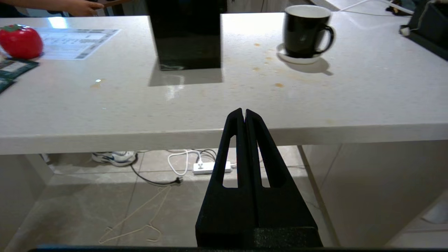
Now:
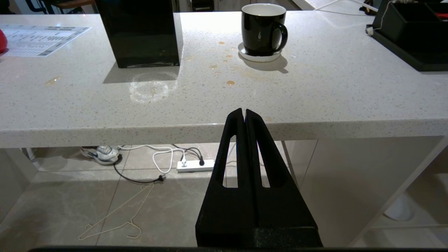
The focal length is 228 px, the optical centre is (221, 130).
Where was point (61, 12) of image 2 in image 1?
[79, 14]
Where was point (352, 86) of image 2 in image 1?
[402, 88]
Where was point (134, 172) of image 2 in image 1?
[150, 174]
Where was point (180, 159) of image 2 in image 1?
[196, 161]
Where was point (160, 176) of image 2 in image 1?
[177, 178]
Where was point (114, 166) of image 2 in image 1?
[131, 166]
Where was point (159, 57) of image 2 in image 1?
[202, 59]
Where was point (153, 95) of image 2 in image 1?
[203, 98]
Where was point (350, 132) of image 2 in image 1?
[408, 135]
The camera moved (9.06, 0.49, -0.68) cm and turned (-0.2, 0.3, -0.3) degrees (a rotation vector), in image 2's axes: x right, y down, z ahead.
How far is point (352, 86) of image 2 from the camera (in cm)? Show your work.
Match in image 1: (402, 88)
Lens distortion: too large to triangulate
Depth ≈ 43.2 cm
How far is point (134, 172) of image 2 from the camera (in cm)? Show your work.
Match in image 1: (150, 174)
Lens distortion: small
With the camera's turn undone = (150, 174) rotated by (0.2, -0.3, 0.3) degrees = (149, 173)
Shift in x = 149 − 134 = 15 px
Pixels from centre = 149 − 221 = -72 px
Depth = (focal length × move right − pixels from centre × move ahead) ÷ shift = (228 × 9.06 − (-72) × (-0.68)) ÷ 15 = (2065.68 − 48.96) ÷ 15 = 2016.72 ÷ 15 = 134.4 cm
